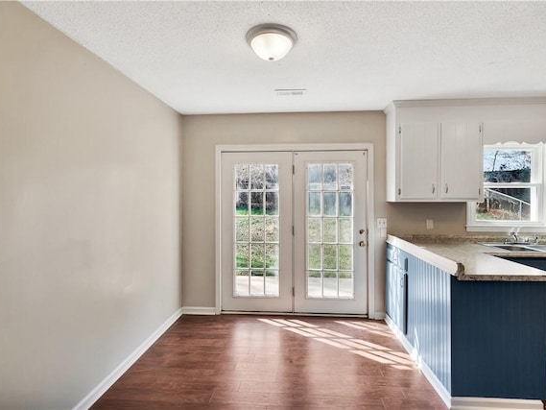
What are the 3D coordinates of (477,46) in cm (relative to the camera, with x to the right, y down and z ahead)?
(133, -103, 199)

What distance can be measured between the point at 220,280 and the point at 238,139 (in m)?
1.69

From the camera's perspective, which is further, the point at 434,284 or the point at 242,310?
the point at 242,310

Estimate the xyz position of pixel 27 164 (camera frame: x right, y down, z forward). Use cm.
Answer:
(-124, -20, 160)

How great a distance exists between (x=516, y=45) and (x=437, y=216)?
185cm

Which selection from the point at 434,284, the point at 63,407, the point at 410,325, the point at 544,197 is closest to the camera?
the point at 63,407

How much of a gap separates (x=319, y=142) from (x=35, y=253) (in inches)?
110

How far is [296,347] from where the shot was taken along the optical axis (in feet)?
9.33

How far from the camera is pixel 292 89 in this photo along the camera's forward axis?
2.82m

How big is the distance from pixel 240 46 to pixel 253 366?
240 centimetres

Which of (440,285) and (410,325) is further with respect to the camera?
(410,325)

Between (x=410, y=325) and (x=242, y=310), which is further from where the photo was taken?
(x=242, y=310)

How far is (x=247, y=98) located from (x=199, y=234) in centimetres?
168

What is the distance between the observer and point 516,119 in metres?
3.02

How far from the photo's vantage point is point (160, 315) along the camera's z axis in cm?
317

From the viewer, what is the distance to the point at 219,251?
12.1 ft

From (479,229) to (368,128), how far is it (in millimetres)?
1632

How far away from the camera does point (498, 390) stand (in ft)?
6.27

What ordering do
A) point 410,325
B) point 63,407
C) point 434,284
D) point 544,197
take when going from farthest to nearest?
point 544,197 → point 410,325 → point 434,284 → point 63,407

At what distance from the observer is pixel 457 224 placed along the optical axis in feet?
11.1

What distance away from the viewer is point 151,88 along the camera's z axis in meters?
2.83

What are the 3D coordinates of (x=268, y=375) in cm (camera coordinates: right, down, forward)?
(-4, 132, 239)

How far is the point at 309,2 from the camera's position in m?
1.57
